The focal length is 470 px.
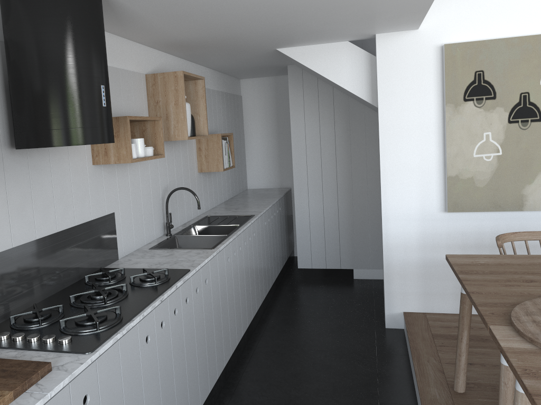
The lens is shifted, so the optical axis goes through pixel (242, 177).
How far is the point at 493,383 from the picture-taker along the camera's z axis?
2.61 meters

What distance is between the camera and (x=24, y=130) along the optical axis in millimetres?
1901

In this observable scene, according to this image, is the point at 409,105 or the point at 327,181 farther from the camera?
the point at 327,181

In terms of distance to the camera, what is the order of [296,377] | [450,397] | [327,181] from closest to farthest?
[450,397], [296,377], [327,181]

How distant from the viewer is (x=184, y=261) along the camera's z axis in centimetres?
274

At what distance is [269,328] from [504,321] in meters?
2.40

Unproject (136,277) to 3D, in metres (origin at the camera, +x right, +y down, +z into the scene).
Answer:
(-0.56, 0.52, 2.43)

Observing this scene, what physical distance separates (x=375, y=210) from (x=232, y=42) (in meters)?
2.40

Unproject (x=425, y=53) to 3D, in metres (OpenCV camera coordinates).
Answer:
(1.33, -0.91, 3.42)

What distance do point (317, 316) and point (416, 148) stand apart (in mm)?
1651

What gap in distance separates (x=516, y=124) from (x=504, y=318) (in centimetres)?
204

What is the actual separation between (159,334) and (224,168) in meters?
2.34

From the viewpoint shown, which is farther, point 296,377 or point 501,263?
point 296,377

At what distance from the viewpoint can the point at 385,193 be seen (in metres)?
3.60

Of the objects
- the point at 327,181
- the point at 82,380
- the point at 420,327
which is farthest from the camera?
the point at 327,181

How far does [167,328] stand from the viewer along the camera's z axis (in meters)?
2.20

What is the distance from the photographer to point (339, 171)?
4859 millimetres

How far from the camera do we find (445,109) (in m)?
3.40

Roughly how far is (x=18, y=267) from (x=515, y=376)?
1.93m

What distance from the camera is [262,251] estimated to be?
420 cm

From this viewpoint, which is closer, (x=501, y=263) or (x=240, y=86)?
(x=501, y=263)

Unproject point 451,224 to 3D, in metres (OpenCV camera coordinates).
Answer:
(1.57, 0.36, 3.50)

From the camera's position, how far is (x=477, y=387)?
8.45 ft
